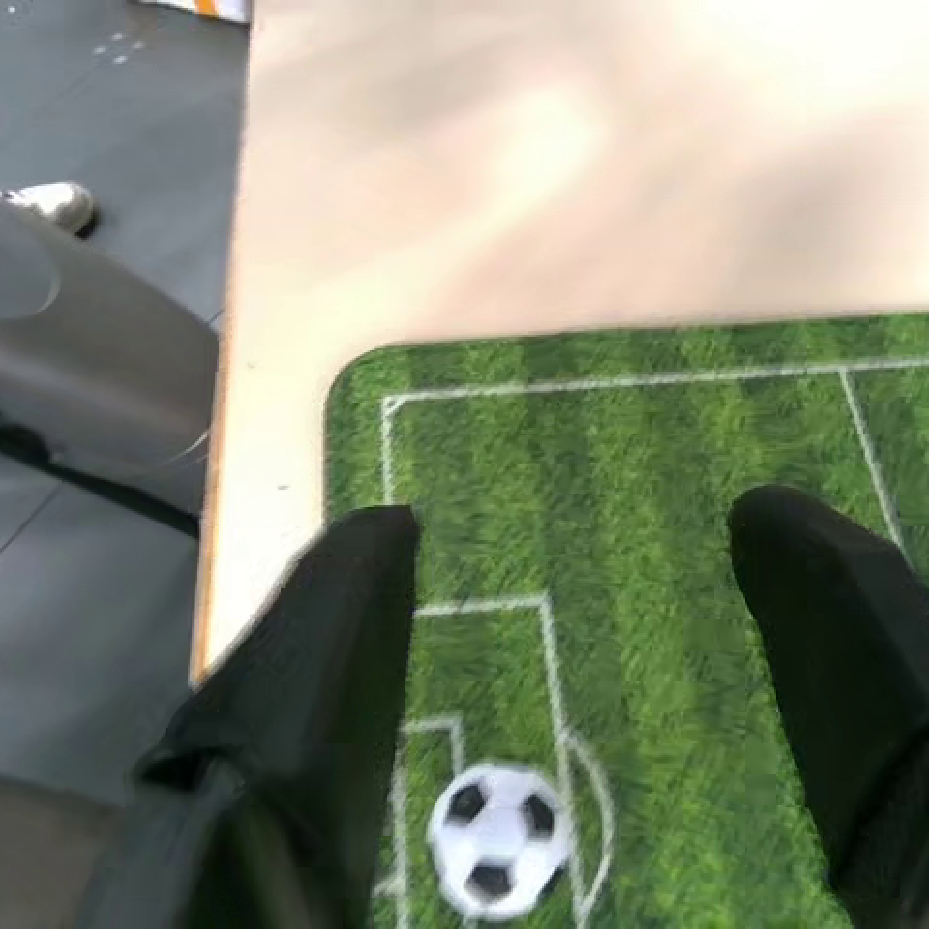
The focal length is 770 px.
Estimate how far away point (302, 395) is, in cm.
18.2
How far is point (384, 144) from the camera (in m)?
0.221
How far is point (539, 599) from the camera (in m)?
0.162
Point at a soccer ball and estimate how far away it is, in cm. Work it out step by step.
Position in the image: (500, 835)
Opposite edges: (441, 896), (550, 786)
Size in pixels = sqrt((550 - 441)**2 + (896 - 786)**2) = 155 px
True size ~ 2.7 cm
Distance from the camera = focal length * true size / size in pixels = 770 * 2.7 / 155 = 13.4 cm
